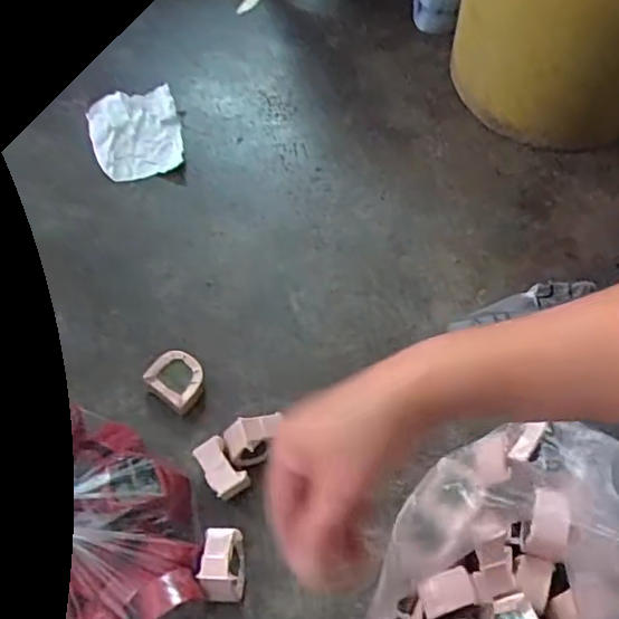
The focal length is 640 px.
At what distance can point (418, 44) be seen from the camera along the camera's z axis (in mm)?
802

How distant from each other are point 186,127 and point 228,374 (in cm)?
30.1

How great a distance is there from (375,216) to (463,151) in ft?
0.451

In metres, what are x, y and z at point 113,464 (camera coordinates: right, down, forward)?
(-0.150, 0.119, 0.487)

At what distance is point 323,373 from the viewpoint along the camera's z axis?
1.956 ft

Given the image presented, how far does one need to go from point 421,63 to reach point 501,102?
12.8cm

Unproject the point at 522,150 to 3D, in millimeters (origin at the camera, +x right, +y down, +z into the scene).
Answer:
(242, -181, 721)

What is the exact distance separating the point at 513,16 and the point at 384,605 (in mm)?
552

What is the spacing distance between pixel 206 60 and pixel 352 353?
0.400 m

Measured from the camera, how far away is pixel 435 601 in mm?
440

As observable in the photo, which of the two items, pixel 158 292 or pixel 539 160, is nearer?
pixel 158 292

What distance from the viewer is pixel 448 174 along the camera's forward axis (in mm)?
707

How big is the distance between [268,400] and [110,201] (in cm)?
27.9

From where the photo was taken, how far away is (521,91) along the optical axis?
694mm

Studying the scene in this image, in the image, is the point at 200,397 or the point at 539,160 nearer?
the point at 200,397

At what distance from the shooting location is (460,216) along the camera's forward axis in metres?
0.684

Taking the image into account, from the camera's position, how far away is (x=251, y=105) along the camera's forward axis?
2.429ft

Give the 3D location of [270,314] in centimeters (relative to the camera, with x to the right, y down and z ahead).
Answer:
(-3.8, 0.5, 62.2)

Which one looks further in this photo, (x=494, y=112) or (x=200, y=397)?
(x=494, y=112)

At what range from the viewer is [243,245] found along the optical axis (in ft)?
2.149

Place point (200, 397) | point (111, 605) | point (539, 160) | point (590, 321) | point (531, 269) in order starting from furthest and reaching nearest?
point (539, 160), point (531, 269), point (200, 397), point (111, 605), point (590, 321)

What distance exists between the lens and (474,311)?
24.35 inches

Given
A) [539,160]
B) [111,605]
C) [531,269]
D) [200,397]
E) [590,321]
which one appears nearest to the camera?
[590,321]
